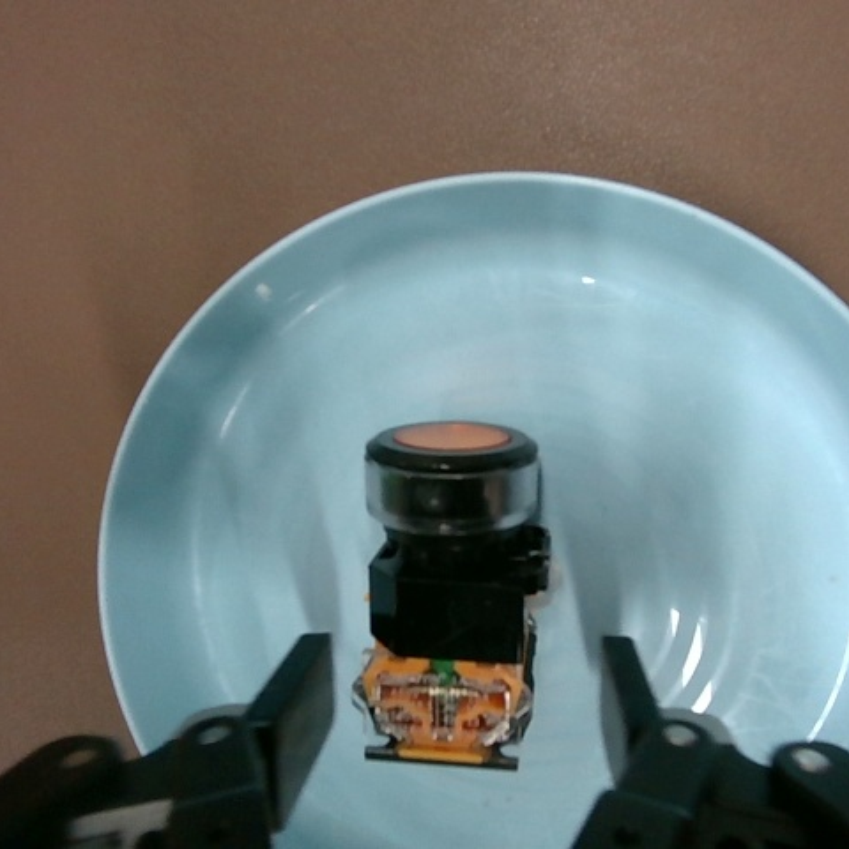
In your own frame, how far and which ways do you need to move to touch the blue plate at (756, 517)?
Answer: 6.5 centimeters right, 4.4 centimeters up and 0.9 centimeters back.
